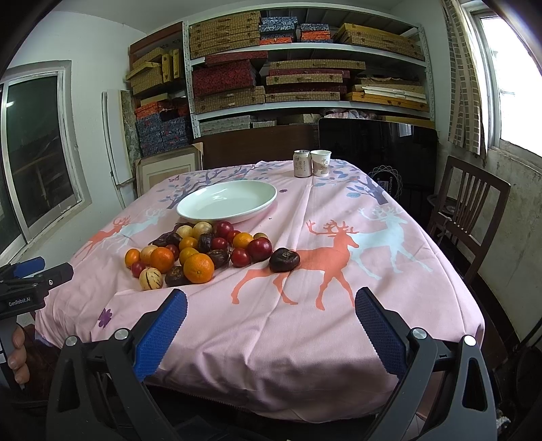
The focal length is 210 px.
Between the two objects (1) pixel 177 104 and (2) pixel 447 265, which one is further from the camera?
(1) pixel 177 104

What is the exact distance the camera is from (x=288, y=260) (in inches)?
12.27

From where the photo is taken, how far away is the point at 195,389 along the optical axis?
0.602 ft

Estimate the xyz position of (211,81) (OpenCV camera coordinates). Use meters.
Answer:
(-0.420, -1.037, 1.136)

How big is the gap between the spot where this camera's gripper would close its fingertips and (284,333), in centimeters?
11.0

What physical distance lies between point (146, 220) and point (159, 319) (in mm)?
552

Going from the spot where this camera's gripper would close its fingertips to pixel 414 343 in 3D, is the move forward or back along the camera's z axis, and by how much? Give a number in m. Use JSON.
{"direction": "back", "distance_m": 0.071}

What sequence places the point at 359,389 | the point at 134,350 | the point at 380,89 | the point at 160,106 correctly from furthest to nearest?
1. the point at 160,106
2. the point at 380,89
3. the point at 359,389
4. the point at 134,350

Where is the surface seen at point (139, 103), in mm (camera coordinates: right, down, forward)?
(-1231, -1177, 1365)

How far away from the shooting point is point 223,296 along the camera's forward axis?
26.9 centimetres

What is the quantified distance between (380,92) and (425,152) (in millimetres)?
558

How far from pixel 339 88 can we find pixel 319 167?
1.045 metres

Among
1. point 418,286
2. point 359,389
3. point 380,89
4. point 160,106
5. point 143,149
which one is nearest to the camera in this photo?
point 359,389

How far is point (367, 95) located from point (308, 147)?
61.1 centimetres

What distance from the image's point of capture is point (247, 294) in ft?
0.898

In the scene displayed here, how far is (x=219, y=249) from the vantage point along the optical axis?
0.364 m

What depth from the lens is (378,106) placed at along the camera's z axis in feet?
3.933

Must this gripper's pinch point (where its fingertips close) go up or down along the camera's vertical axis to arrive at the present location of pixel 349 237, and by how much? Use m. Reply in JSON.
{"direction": "up", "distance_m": 0.025}

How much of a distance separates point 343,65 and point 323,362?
1743mm

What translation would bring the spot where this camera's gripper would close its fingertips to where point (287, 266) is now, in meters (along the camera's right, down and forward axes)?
(0.021, 0.016, 0.180)

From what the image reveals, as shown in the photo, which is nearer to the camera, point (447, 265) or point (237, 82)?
point (447, 265)

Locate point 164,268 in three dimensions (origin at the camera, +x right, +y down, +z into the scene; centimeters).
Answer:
(-18.2, 6.3, 31.5)

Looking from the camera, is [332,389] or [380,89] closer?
[332,389]

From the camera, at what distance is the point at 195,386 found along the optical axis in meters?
0.182

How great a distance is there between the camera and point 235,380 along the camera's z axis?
17.8 centimetres

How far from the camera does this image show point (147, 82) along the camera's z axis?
120.5cm

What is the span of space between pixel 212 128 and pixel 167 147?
46.8cm
